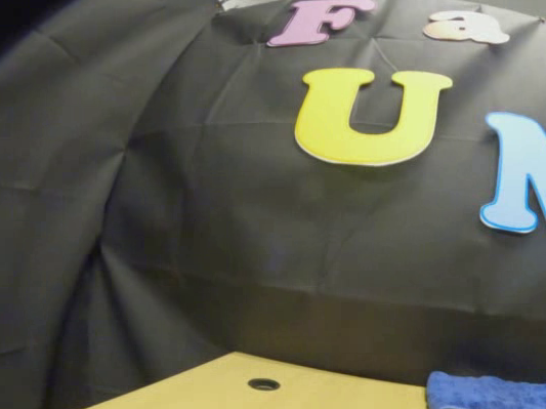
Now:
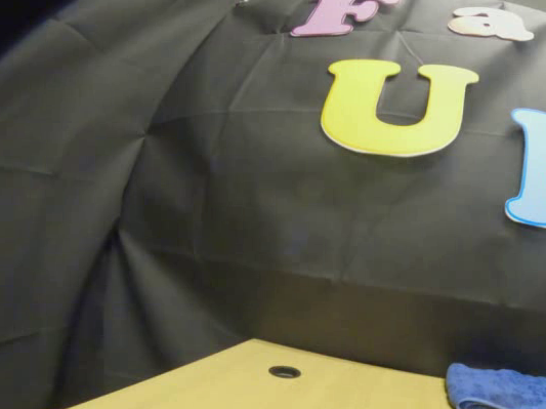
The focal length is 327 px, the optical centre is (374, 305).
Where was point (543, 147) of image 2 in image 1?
[518, 150]
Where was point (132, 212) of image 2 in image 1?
[113, 227]
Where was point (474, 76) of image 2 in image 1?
[448, 81]
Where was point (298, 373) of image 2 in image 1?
[277, 385]
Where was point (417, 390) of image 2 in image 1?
[397, 399]
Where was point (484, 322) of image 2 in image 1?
[462, 329]
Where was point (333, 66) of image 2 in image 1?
[307, 75]
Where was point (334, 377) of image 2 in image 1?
[314, 388]
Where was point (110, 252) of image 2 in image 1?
[93, 267]
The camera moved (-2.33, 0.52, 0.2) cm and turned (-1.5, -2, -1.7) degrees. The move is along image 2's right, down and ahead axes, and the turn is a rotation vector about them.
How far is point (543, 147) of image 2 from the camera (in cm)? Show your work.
In image 1: (518, 150)
Lens distortion: too large to triangulate
Depth by eye ≈ 59.6 cm
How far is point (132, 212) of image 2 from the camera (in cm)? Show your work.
In image 1: (113, 227)
Lens distortion: too large to triangulate
Depth by eye ≈ 63.6 cm
